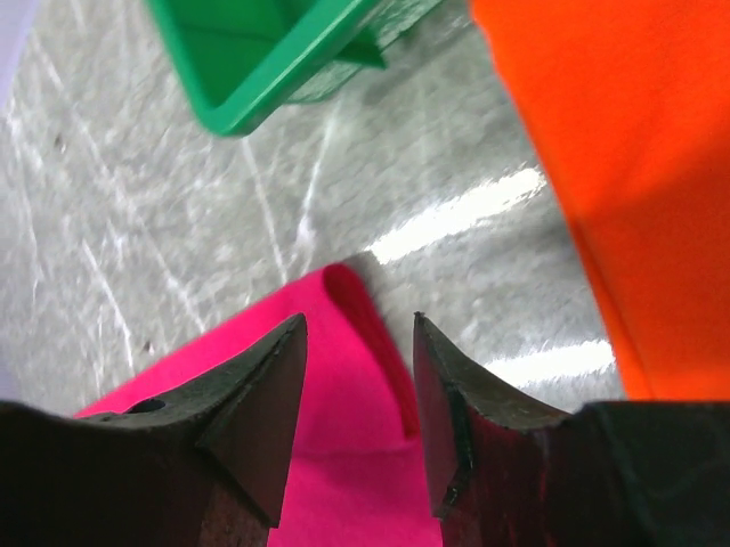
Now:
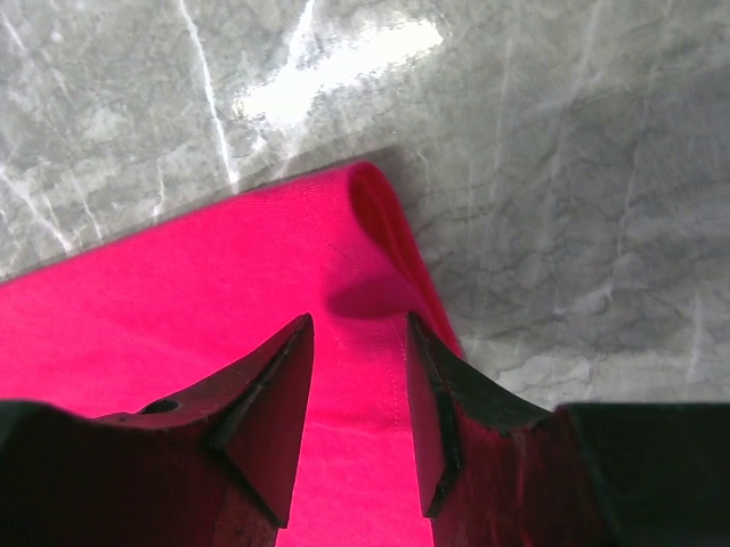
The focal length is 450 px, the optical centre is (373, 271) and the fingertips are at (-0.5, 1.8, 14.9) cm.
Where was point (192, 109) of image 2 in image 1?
[264, 241]
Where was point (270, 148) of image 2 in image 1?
[299, 257]
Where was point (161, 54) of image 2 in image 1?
[251, 215]
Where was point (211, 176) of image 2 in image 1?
[273, 276]
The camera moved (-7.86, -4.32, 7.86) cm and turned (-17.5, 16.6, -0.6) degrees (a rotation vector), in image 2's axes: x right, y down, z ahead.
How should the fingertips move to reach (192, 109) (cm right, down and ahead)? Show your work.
Match in image 1: (264, 241)
Lens distortion: small
Without the rotation = (264, 241) rotated by (17.5, -16.6, 0.6) degrees = (96, 78)
Parallax in x = 96 − 192 = -96 px
Pixels from centre = 96 − 373 = -277 px
Depth = (focal length × move right − pixels from centre × move ahead) / parallax = (450 × (-7.86) − (-277) × 7.86) / (-96) = (-3537 − (-2177.22)) / (-96) = -1359.78 / (-96) = 14.2 cm
Right of the camera = (x − centre x) × depth / focal length = (192 − 373) × 14.2 / 450 = -5.7 cm
Down from the camera = (y − centre y) × depth / focal length = (109 − 271) × 14.2 / 450 = -5.1 cm
Offset = (right, down, depth) − fingertips = (-5.7, -5.1, 14.2) − (-0.5, 1.8, 14.9) = (-5.2, -6.9, -0.7) cm
Would closing now pinch that exact spot? no
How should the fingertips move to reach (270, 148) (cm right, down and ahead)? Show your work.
Match in image 1: (299, 257)
Lens distortion: small
Without the rotation = (299, 257) rotated by (17.5, -16.6, 0.6) degrees = (144, 102)
Parallax in x = 144 − 270 = -126 px
Pixels from centre = 144 − 373 = -229 px
Depth = (focal length × move right − pixels from centre × move ahead) / parallax = (450 × (-7.86) − (-229) × 7.86) / (-126) = (-3537 − (-1799.94)) / (-126) = -1737.06 / (-126) = 13.8 cm
Right of the camera = (x − centre x) × depth / focal length = (270 − 373) × 13.8 / 450 = -3.2 cm
Down from the camera = (y − centre y) × depth / focal length = (148 − 271) × 13.8 / 450 = -3.8 cm
Offset = (right, down, depth) − fingertips = (-3.2, -3.8, 13.8) − (-0.5, 1.8, 14.9) = (-2.7, -5.6, -1.1) cm
Would closing now pinch that exact spot? no
